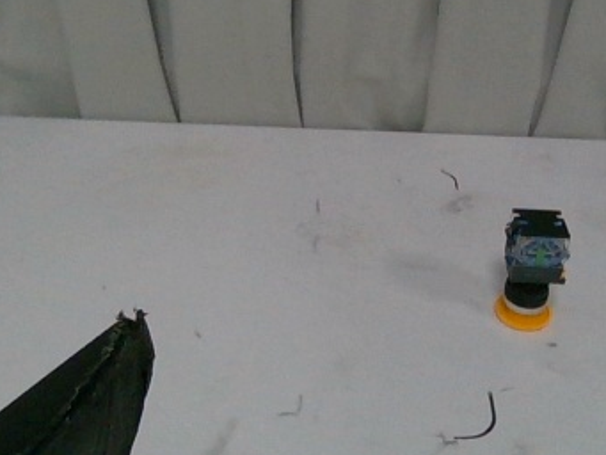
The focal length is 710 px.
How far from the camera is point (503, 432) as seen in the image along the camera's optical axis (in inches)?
15.84

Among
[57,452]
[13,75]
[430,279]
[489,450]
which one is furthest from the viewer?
[13,75]

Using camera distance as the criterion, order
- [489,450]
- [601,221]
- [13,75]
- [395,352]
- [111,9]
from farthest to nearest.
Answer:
[13,75]
[111,9]
[601,221]
[395,352]
[489,450]

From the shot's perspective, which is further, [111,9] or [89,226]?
[111,9]

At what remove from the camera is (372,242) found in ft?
1.810

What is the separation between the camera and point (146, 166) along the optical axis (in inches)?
25.53

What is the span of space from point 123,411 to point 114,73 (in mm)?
627

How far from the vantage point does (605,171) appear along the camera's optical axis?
632 mm

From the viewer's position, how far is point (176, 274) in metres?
0.526

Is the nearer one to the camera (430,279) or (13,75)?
(430,279)

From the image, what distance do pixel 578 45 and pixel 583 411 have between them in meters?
0.346

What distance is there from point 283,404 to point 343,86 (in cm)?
34.4

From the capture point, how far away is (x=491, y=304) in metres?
0.489

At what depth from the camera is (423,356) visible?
45.1 cm

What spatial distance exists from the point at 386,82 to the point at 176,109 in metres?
0.209

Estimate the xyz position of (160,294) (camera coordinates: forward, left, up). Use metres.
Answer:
(0.510, 0.098, -0.046)

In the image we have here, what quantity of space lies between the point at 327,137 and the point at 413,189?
0.389ft

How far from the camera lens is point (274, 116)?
0.697 m

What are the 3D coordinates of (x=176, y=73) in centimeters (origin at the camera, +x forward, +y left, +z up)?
(67.5, 11.9, 14.6)

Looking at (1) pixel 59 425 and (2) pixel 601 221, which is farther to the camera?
(2) pixel 601 221

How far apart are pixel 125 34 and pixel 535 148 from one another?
40.1cm

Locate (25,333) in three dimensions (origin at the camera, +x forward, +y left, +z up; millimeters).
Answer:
(480, 178, -67)

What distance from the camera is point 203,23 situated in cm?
63.5
